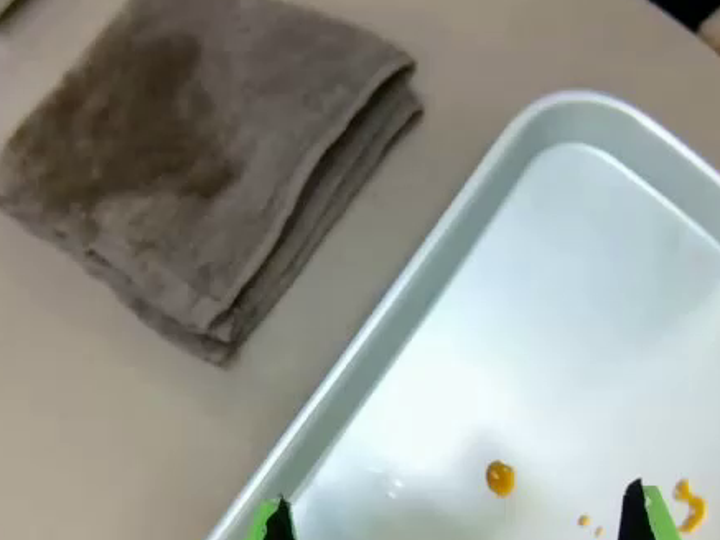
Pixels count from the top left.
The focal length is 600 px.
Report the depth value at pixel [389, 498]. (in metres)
0.230 metres.

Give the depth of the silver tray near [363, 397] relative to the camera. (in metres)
0.239 metres.

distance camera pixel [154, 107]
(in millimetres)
261 millimetres.

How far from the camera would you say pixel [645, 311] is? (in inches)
9.9 inches.

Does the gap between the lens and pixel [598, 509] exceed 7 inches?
Yes.

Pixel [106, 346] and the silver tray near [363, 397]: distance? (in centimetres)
11.4 centimetres.

